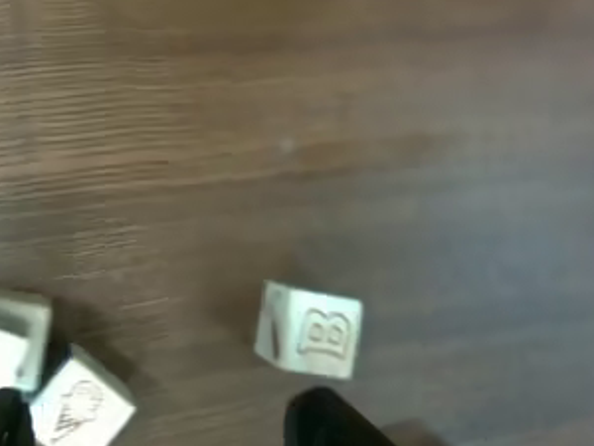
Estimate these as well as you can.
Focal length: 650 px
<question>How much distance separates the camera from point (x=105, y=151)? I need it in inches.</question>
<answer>approx. 10 inches</answer>
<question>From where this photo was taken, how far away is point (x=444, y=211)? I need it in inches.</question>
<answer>approx. 12 inches</answer>
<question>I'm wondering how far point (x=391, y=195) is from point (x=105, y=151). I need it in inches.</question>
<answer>approx. 5 inches</answer>
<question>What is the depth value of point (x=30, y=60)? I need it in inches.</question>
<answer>approx. 9 inches</answer>
